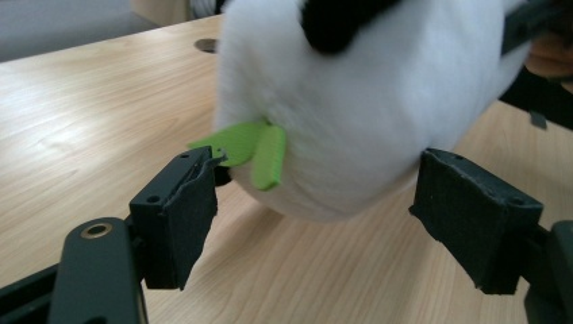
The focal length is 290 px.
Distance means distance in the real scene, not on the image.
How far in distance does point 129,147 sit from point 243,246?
13.5cm

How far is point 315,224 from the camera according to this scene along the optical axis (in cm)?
22.8

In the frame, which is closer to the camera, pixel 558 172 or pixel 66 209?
pixel 66 209

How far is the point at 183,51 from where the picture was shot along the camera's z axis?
388 millimetres

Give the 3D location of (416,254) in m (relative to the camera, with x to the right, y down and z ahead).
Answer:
(0.100, 0.071, 0.225)

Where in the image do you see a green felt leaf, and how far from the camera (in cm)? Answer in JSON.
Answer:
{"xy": [253, 147], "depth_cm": 13.1}

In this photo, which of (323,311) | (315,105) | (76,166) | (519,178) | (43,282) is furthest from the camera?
(519,178)

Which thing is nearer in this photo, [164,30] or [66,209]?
[66,209]

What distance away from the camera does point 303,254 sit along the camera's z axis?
208mm

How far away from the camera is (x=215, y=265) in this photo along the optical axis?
0.624 feet

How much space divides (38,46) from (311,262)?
6.026ft

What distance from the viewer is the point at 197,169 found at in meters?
0.088

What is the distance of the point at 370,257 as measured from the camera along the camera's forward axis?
21.6 centimetres

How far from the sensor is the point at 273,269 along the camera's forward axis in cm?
19.6

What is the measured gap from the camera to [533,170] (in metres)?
0.339

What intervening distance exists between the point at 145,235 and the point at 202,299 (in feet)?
0.406

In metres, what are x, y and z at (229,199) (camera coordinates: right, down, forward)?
(-0.045, 0.029, 0.230)

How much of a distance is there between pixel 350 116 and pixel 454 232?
54 mm
